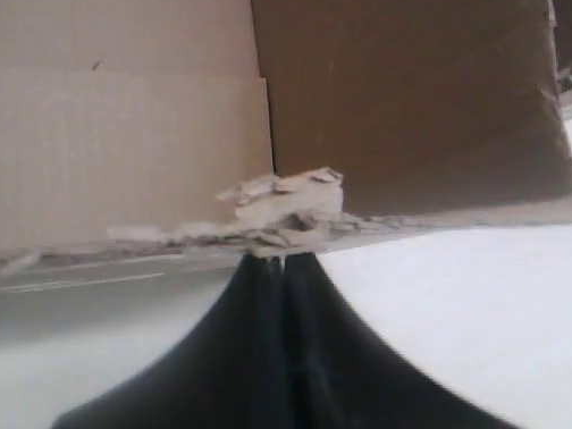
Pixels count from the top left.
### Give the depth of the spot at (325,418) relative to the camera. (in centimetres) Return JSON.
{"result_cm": 6}

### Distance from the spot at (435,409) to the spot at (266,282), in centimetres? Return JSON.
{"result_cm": 4}

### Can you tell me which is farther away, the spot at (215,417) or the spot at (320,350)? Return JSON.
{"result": "spot at (320,350)"}

